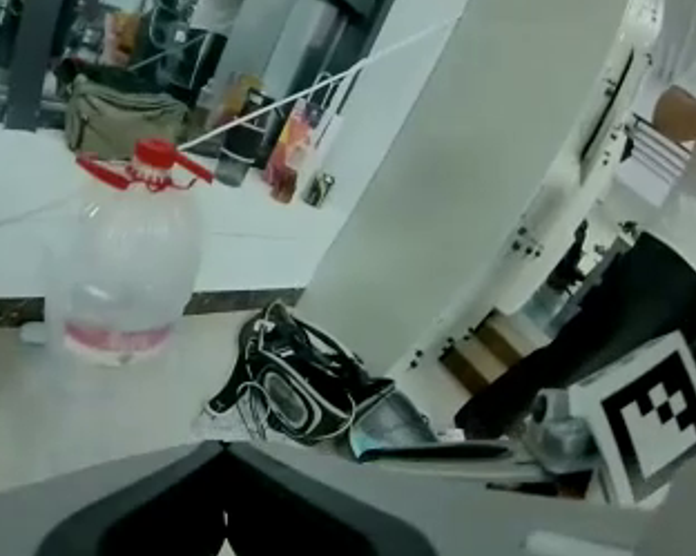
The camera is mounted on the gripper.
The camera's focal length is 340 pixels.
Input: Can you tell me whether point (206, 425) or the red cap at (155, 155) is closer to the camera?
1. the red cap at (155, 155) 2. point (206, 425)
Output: 1
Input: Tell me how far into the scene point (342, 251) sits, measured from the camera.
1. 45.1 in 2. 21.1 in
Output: 1
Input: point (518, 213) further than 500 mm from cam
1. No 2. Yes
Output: 2
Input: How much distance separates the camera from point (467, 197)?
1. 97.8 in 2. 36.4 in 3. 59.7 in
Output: 2
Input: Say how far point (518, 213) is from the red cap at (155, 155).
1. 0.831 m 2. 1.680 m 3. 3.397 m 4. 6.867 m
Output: 1
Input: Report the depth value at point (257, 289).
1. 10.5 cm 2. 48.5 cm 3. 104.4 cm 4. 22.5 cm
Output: 3
